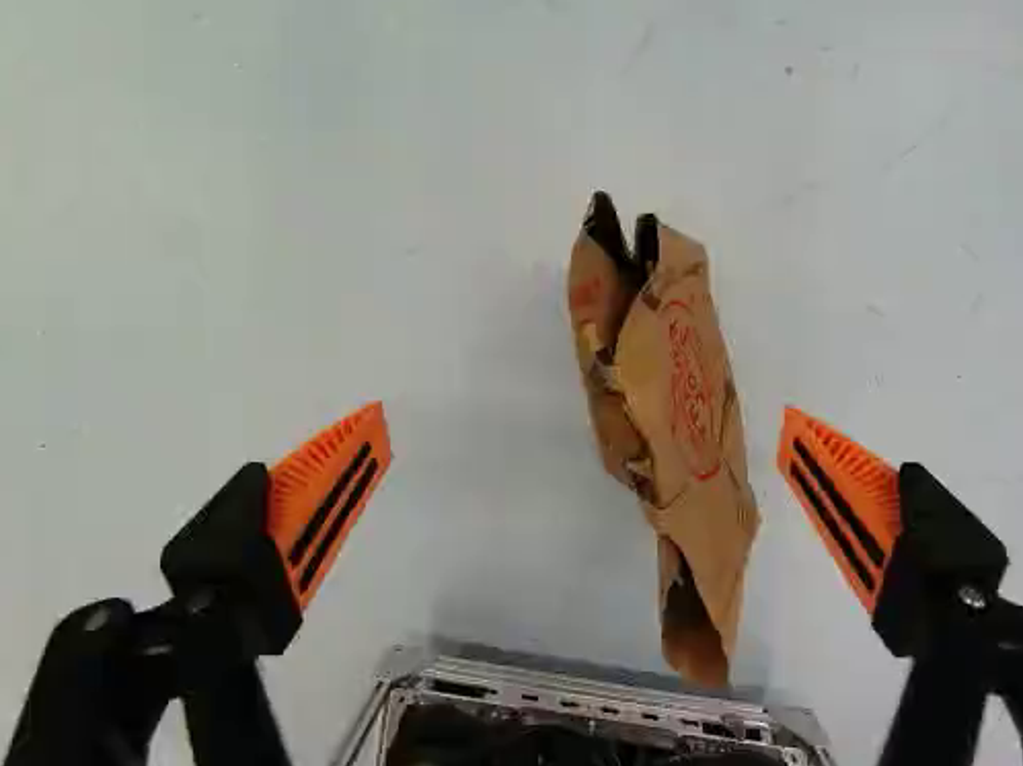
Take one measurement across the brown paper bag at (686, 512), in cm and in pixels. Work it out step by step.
True span ≈ 35.6 cm
Edge pixels: (629, 250), (724, 681)
Apparent span = √((724 − 629)² + (681 − 250)²) = 441 px
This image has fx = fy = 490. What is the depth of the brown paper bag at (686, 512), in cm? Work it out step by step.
Depth = focal length × true span / apparent span = 490 × 35.6 / 441 = 39.6 cm
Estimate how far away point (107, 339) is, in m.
0.749
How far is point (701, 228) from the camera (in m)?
0.687
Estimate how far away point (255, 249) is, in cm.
73.0
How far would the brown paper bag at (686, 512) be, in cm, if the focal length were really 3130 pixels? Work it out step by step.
Depth = focal length × true span / apparent span = 3130 × 35.6 / 441 = 252.7 cm
